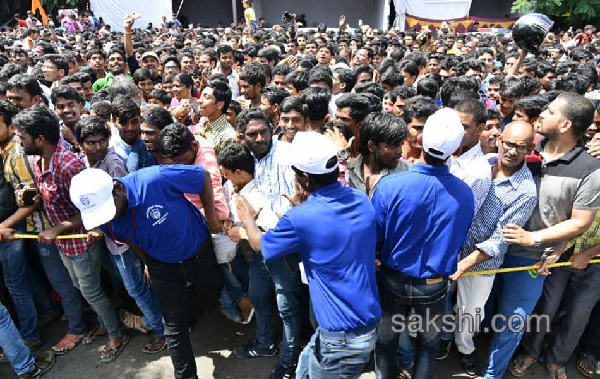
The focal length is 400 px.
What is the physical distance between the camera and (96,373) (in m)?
3.37

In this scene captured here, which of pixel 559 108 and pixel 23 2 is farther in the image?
pixel 23 2

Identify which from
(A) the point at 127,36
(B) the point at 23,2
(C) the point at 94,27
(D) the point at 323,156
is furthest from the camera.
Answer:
(B) the point at 23,2

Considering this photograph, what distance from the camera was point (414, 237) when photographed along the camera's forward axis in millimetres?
2393

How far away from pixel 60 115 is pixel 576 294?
16.2ft

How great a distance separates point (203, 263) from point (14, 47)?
8.78m

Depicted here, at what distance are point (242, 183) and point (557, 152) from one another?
229cm

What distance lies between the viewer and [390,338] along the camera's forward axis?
265cm

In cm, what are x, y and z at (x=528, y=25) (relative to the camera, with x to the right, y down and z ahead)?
(308, -221, 538)

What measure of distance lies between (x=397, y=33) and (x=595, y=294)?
1636cm

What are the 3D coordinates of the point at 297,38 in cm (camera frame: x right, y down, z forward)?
(-8, -443, 1176)

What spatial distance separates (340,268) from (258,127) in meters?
1.41

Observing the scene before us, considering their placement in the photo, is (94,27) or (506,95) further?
(94,27)

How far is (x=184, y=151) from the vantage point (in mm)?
3031

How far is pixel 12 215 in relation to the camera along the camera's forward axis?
3246 mm

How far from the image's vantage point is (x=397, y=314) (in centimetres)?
260

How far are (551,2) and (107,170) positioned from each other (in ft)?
94.1

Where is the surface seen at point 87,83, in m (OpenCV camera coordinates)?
(-2.86, -1.43, 5.38)

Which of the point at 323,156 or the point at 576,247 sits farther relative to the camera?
the point at 576,247

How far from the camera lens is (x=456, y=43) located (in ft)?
43.6

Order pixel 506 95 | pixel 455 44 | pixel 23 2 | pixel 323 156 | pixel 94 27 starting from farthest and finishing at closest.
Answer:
1. pixel 23 2
2. pixel 94 27
3. pixel 455 44
4. pixel 506 95
5. pixel 323 156

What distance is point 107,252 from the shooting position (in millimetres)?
3447

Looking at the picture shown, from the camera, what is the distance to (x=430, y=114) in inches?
130
